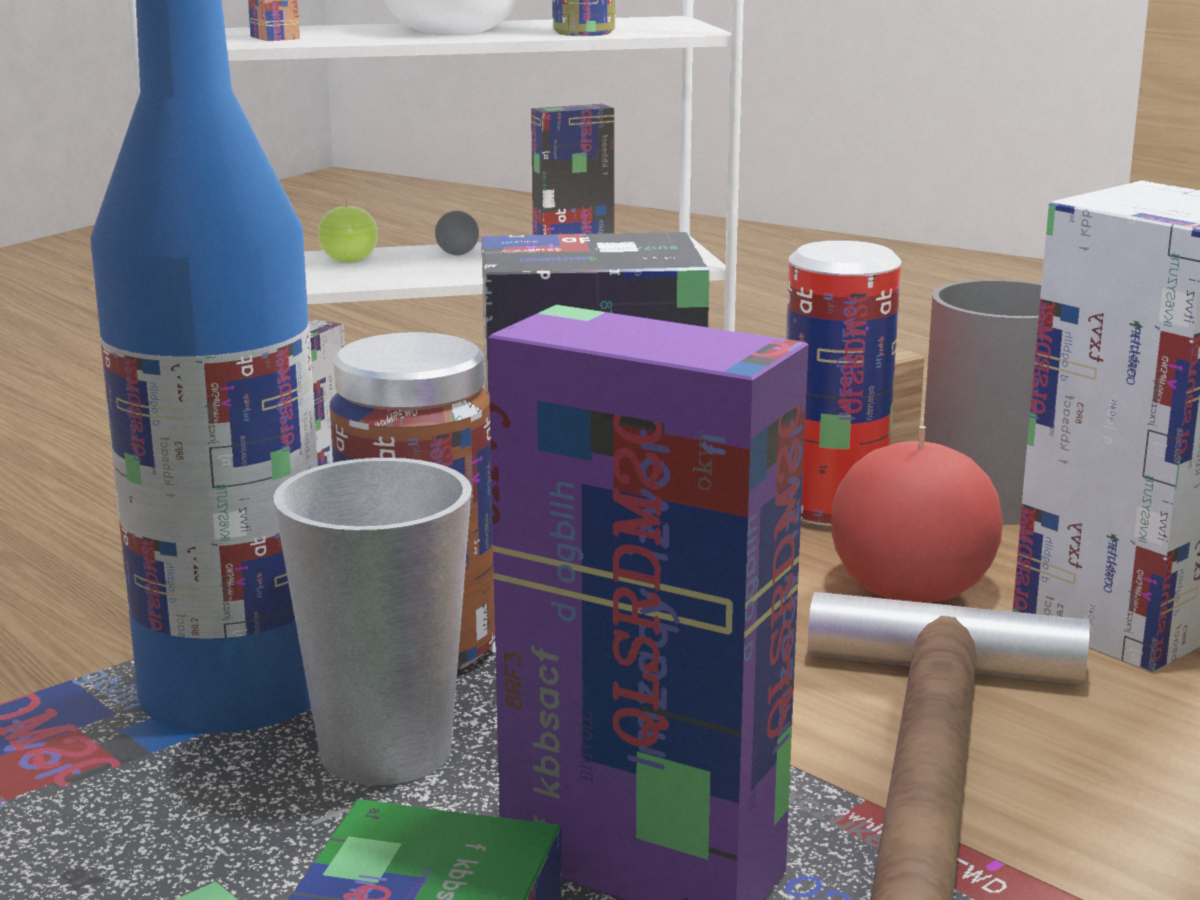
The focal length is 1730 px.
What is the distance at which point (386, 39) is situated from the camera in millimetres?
1884

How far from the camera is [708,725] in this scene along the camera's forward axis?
0.520 metres

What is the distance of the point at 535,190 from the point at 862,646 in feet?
4.552

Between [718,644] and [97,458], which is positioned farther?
[97,458]

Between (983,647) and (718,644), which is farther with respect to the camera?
(983,647)

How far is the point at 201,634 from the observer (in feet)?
2.121

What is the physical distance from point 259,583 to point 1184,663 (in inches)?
14.81

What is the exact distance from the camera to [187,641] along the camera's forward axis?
0.648 m

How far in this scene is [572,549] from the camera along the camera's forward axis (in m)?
0.526

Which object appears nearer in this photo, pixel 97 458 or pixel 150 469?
pixel 150 469

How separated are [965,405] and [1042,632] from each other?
0.180 m

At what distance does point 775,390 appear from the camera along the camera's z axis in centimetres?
49.4

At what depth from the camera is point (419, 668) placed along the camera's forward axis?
2.000ft

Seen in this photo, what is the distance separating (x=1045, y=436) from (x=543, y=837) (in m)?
0.298

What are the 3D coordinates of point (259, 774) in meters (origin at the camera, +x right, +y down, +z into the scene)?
(-0.124, 0.119, 0.632)

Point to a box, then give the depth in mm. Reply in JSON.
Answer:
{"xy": [647, 596], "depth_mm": 517}

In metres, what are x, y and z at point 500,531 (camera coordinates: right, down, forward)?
(-0.031, 0.025, 0.537)

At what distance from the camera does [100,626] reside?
2.365m

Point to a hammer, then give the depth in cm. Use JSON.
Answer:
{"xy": [938, 711], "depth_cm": 62.3}
